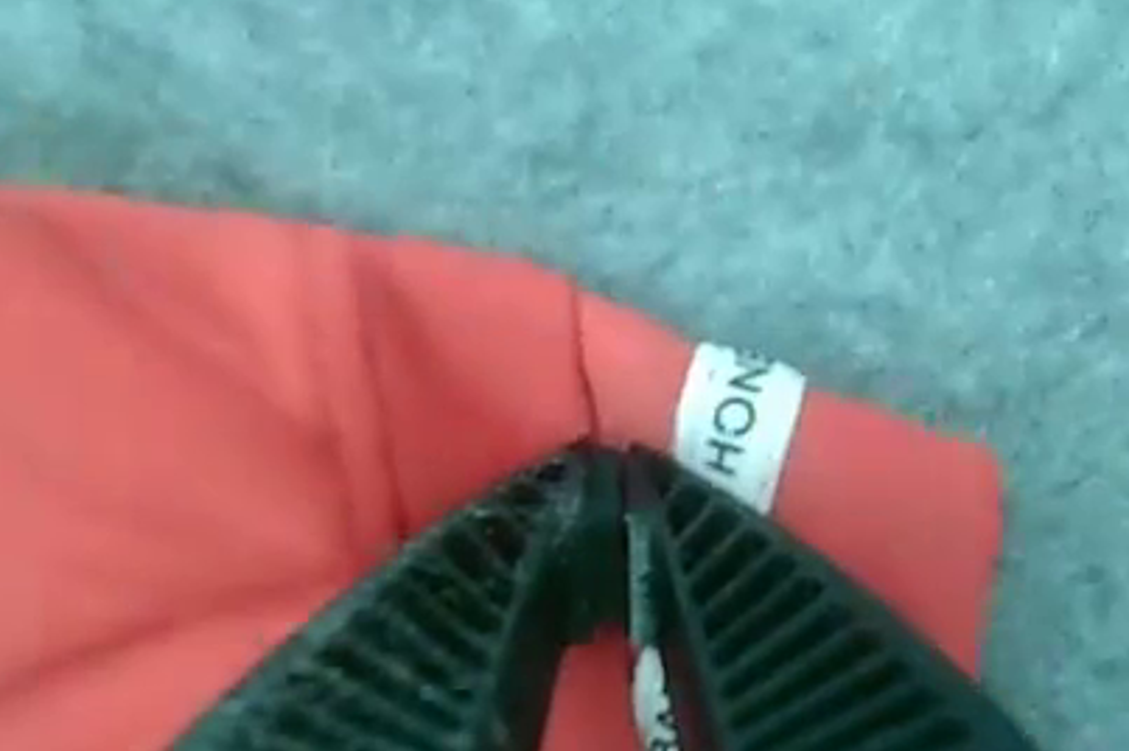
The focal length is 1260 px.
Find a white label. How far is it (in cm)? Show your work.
Pixel: (738, 424)
Edges: (675, 409), (788, 442)
Span in pixels = √((788 - 675)² + (442 - 409)²) = 118 px
True span ≈ 1.1 cm
Distance = focal length · true span / span in pixels = 1260 · 1.1 / 118 = 11.7 cm
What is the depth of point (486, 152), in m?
0.114
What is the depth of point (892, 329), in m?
0.120
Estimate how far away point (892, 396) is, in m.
0.121
